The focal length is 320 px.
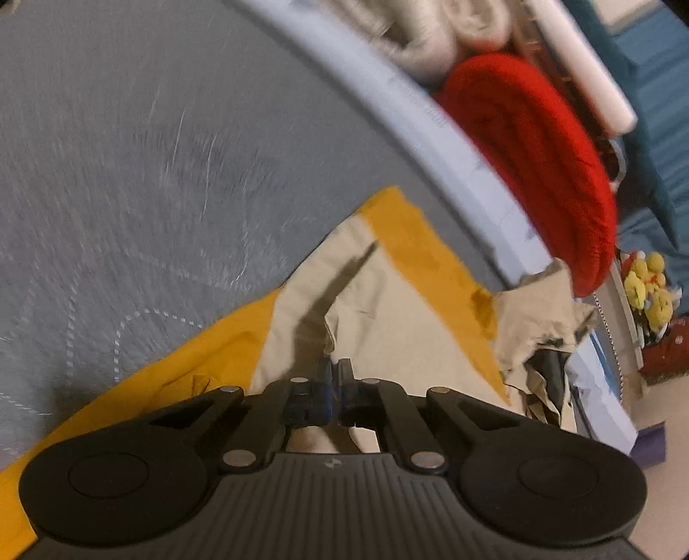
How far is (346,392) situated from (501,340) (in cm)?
27.1

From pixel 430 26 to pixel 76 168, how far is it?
58.7 cm

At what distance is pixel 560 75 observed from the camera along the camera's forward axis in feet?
1.386

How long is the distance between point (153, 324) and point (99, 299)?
0.132ft

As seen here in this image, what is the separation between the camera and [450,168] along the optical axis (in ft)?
1.432

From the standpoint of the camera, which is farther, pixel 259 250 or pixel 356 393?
pixel 259 250

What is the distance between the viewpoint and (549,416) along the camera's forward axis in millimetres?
338

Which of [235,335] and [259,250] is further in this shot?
[259,250]

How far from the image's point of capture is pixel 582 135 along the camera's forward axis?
1.346ft

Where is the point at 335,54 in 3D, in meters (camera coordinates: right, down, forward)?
(-0.002, -0.355, 0.394)

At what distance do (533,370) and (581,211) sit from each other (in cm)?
34.4

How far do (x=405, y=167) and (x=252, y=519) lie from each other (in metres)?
0.431

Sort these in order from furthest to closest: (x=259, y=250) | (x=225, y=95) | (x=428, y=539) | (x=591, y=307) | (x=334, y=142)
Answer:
(x=591, y=307) > (x=334, y=142) > (x=225, y=95) > (x=259, y=250) > (x=428, y=539)

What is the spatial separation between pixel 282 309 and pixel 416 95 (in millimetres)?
464

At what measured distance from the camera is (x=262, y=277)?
0.750 ft

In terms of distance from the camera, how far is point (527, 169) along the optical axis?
49.7cm

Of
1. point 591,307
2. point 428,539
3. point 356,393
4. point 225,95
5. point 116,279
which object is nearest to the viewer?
point 428,539

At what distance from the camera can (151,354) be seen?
16.6cm

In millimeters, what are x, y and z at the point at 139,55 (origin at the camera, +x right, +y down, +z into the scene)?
(-223, -261, 234)

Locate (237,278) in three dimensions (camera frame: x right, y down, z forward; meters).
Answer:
(-0.070, -0.006, 0.218)

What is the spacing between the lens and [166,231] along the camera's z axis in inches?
7.83

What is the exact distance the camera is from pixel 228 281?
0.697 ft
